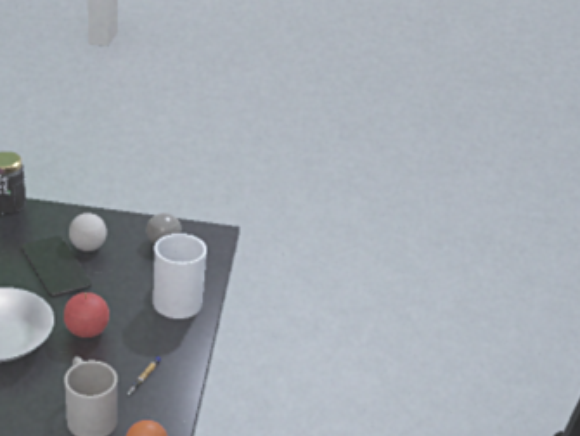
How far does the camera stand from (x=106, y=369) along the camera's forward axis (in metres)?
1.08

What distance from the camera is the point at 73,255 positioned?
1.40m

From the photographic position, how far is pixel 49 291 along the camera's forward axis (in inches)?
51.29

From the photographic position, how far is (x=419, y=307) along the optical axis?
2717mm

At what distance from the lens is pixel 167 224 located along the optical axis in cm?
142.5

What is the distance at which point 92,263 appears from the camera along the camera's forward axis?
4.575ft

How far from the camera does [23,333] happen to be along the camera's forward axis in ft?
3.99

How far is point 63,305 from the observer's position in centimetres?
129.1

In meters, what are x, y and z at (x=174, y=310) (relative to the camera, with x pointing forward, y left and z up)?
(1.293, 0.185, -0.148)

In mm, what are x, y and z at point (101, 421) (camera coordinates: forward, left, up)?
(1051, 249, -271)

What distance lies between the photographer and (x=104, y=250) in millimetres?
1433
